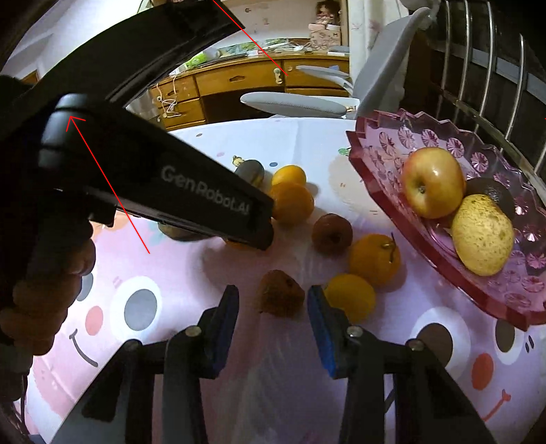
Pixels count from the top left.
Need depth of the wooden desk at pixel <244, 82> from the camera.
95.2 centimeters
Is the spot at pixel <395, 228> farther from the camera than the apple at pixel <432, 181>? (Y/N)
Y
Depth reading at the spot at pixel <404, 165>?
16.8 centimeters
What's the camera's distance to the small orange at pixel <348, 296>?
11.7 centimeters
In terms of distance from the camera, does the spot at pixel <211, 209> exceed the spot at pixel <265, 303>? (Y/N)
N
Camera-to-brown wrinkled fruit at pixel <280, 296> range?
12.9 centimeters
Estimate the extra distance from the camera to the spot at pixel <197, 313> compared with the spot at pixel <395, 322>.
2.4 centimeters
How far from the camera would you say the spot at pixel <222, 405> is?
9.9 centimeters
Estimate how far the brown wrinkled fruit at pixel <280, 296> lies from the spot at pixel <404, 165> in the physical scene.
16.1 centimeters
